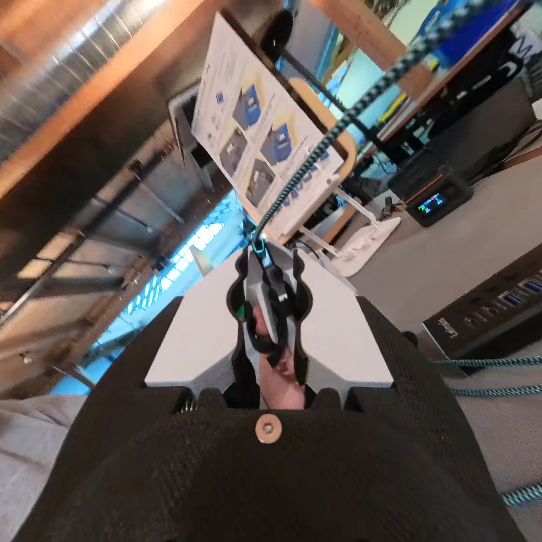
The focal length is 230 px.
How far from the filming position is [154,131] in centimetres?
241.5

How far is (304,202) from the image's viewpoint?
1.784 ft

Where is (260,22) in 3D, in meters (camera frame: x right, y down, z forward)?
(-0.122, -2.946, 2.692)

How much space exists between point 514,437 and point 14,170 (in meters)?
3.00

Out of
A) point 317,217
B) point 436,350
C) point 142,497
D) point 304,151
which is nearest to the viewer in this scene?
point 142,497

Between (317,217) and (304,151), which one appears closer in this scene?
(304,151)

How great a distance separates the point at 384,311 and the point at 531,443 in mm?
187

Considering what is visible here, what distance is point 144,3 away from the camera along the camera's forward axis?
159.1 centimetres

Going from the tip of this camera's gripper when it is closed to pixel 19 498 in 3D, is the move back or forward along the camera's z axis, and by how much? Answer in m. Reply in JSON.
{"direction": "forward", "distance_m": 0.031}

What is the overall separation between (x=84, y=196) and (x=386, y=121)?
16.339 feet

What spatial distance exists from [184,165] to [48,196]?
122.60 inches

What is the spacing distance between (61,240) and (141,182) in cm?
138.0

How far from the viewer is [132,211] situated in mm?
4402

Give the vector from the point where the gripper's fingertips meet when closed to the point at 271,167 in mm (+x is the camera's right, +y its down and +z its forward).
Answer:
(2, -246, 418)

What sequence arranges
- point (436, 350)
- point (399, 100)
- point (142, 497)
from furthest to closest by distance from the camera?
point (399, 100), point (436, 350), point (142, 497)

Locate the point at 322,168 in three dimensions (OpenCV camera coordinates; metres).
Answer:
(0.109, -0.216, 0.482)

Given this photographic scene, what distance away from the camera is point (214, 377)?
68mm

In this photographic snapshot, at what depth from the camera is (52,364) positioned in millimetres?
4540

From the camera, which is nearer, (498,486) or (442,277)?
(498,486)

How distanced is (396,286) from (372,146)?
216.7cm

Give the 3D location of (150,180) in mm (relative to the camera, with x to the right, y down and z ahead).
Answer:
(-2274, -1700, 4285)

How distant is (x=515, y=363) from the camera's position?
14.7 centimetres

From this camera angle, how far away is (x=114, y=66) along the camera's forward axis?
1962 mm

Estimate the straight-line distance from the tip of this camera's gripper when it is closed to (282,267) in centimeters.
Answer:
3.1

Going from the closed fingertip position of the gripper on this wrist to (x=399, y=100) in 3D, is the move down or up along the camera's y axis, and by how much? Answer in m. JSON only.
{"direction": "up", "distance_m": 2.825}

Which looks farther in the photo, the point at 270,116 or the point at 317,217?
the point at 317,217

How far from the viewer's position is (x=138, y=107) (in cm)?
222.8
